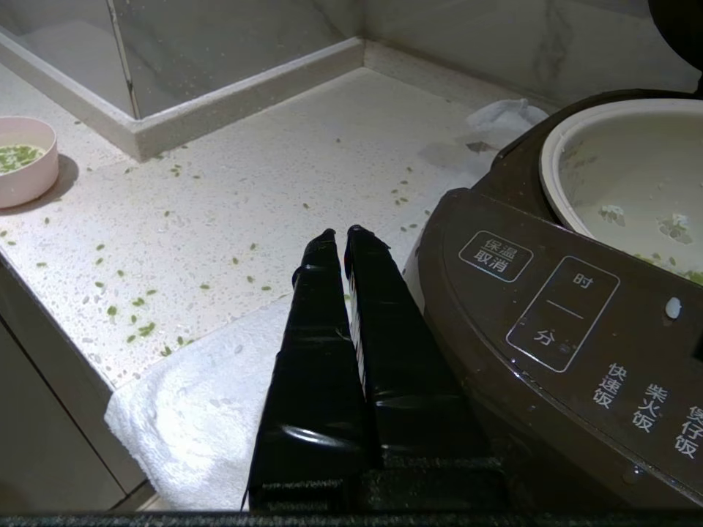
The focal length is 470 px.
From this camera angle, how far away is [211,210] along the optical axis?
48.2 cm

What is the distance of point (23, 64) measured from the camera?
2.065 ft

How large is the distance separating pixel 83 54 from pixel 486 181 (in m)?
0.49

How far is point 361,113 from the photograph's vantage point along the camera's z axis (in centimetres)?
65.8

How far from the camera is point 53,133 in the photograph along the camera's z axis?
47.8 centimetres

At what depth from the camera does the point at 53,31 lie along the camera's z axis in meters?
0.54

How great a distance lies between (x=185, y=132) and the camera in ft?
1.84

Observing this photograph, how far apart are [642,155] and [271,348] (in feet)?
1.00

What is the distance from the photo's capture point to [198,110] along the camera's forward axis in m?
0.56

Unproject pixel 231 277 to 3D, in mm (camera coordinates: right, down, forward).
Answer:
(-109, 13, 416)

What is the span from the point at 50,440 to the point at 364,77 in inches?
29.24

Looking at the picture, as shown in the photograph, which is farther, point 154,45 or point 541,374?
point 154,45

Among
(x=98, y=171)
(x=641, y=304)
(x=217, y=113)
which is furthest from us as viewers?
(x=217, y=113)

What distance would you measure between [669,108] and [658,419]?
28.2 centimetres

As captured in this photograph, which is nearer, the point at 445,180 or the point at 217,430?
the point at 217,430

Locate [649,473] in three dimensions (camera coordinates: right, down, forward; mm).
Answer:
(74, 52, 124)

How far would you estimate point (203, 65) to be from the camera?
0.55m

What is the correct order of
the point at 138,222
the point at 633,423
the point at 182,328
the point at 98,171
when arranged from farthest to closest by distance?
the point at 98,171 > the point at 138,222 > the point at 182,328 > the point at 633,423

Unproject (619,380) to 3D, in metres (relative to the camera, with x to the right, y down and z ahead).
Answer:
(0.075, 0.033, 0.140)

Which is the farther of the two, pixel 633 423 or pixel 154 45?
pixel 154 45

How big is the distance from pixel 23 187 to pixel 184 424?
0.31 meters

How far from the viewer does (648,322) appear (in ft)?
0.50
